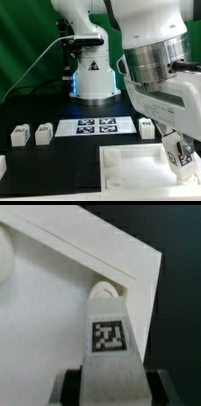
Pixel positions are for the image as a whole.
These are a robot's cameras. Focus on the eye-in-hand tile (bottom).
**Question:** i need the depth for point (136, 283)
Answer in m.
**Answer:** 0.132 metres

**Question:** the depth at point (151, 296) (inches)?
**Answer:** 5.3 inches

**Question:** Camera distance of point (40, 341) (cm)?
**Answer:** 15.5 centimetres

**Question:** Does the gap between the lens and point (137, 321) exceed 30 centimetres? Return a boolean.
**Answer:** false

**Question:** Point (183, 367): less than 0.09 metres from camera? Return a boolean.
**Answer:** false

